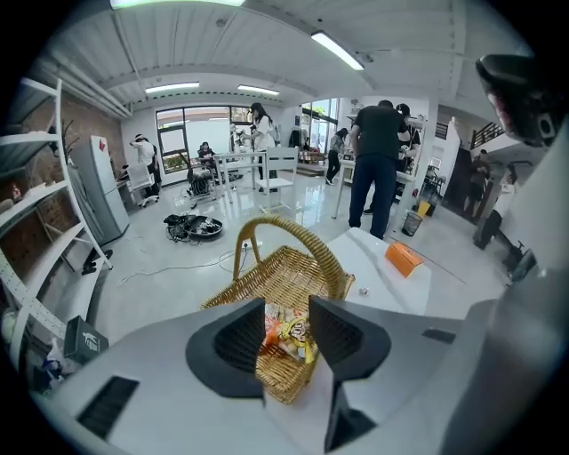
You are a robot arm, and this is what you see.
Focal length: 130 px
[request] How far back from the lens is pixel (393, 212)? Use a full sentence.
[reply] The distance from the camera to pixel (393, 212) is 212 centimeters.
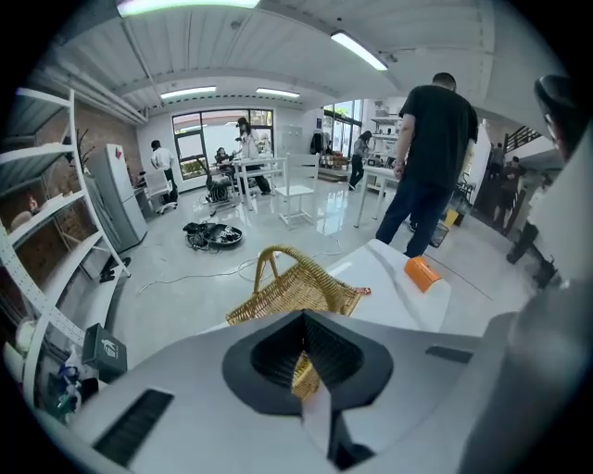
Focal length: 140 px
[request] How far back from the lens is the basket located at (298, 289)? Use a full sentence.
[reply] The distance from the camera to the basket located at (298, 289) is 30 centimeters.
